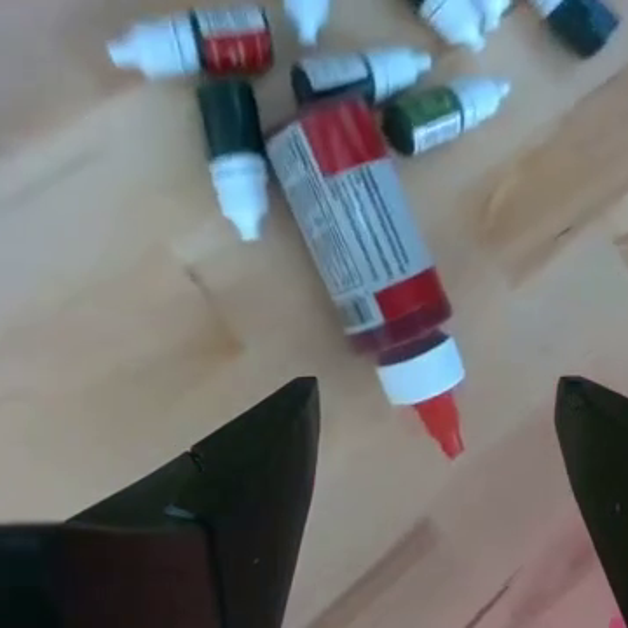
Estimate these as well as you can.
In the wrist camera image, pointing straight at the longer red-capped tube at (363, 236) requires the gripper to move up.
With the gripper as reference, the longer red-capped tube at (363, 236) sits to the left.
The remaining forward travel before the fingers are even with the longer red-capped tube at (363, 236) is 2.8 inches.
